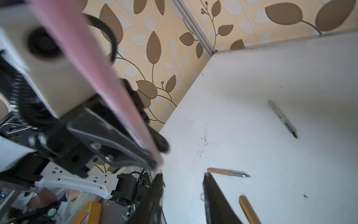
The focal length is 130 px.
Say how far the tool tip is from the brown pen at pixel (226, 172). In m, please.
0.304m
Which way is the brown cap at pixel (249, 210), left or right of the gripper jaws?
Right
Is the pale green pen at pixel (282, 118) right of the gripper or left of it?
Right
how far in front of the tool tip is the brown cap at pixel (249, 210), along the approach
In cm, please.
9.2cm
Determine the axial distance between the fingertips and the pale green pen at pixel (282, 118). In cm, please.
22.4cm
